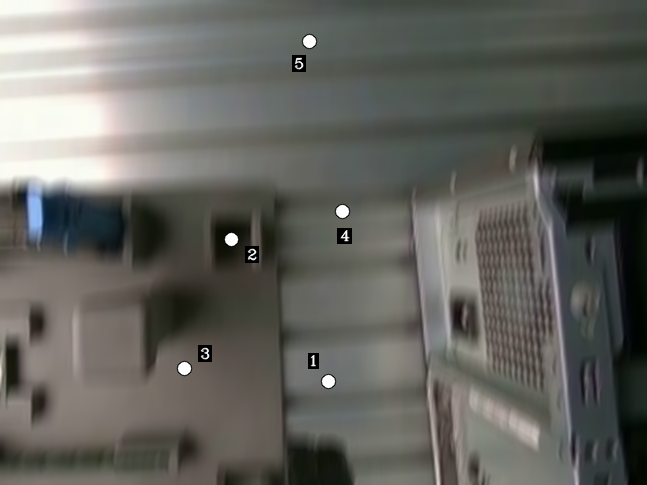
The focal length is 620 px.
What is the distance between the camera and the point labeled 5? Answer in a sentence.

Its depth is about 0.378m.

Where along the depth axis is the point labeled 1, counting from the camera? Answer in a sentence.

That's 0.373m.

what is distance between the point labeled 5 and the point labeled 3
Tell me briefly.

0.212m

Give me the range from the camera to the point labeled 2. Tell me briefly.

Approximately 0.351m.

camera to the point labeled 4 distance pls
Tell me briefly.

Looks like 0.377m.

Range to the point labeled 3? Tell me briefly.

0.359m, roughly.

